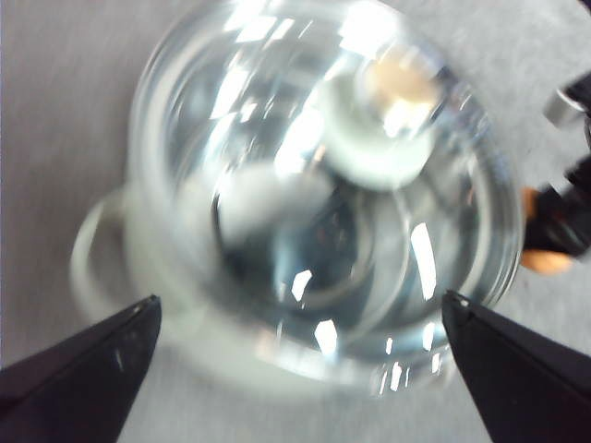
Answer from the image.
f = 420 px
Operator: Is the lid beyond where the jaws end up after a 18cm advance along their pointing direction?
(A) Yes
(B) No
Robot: (A)
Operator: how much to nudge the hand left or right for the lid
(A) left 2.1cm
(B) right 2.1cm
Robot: (B)
